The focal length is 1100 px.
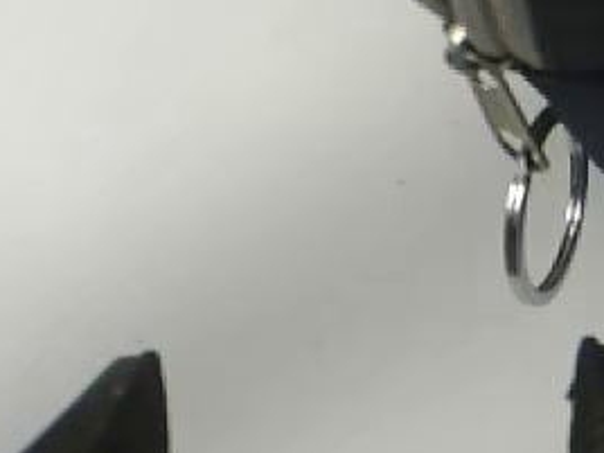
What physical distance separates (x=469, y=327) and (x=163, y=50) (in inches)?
4.82

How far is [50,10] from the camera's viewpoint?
323mm

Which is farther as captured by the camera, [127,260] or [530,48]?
[127,260]

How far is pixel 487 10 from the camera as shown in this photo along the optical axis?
0.117 m

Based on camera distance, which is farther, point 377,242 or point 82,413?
point 377,242

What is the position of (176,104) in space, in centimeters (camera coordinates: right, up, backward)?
(-3.2, 3.1, -28.4)

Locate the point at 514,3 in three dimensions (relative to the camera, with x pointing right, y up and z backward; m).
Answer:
(0.022, 0.023, -0.114)

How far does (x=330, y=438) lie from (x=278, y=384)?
1.8 cm

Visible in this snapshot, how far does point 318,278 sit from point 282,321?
1.2 cm

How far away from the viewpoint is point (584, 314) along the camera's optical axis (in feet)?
0.695

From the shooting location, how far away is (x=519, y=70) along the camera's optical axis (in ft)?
0.441

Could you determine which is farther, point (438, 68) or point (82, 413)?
point (438, 68)

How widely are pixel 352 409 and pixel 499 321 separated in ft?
0.113

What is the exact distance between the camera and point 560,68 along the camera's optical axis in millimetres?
129

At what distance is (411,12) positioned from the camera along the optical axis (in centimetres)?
26.4

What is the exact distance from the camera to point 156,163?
10.94 inches

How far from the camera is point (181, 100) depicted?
0.284m

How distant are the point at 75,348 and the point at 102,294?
1.4 centimetres

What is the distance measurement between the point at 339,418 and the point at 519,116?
0.098 m

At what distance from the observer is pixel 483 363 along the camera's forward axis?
0.216 meters

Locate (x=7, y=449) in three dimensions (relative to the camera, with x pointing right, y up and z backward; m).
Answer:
(-0.066, -0.050, -0.257)
